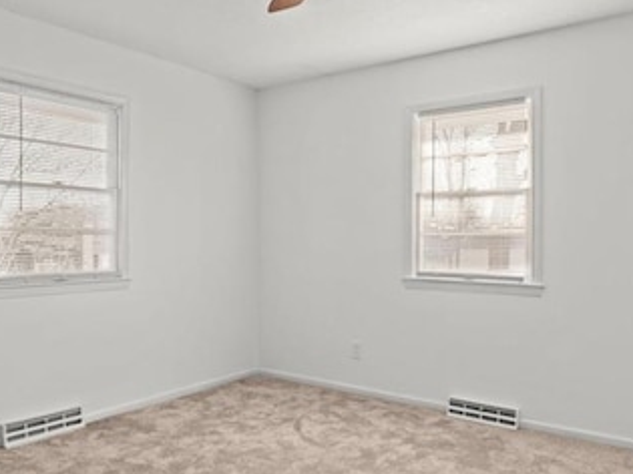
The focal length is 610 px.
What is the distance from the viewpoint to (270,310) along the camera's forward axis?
17.6 ft

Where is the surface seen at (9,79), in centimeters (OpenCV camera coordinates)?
(-184, -95, 366)

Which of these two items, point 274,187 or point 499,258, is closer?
point 499,258

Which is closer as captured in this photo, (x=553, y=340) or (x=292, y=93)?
(x=553, y=340)

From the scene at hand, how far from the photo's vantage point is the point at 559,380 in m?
3.81

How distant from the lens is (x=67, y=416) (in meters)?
3.91

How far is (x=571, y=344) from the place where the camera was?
148 inches

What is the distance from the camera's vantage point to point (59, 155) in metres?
3.98

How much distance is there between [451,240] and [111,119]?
8.42 ft

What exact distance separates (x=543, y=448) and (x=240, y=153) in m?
3.30

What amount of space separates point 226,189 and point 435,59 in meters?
2.01

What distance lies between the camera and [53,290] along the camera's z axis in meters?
3.92

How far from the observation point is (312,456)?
3424 mm

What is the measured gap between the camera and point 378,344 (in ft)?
15.3

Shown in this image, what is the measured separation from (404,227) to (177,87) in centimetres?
206

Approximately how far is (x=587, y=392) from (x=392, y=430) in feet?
4.01

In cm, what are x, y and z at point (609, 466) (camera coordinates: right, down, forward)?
(158, 124, 326)

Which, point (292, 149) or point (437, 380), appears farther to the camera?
point (292, 149)

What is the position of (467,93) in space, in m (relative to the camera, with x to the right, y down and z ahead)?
(1.06, -1.01, 4.22)

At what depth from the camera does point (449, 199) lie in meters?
4.37

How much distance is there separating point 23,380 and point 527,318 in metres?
3.20
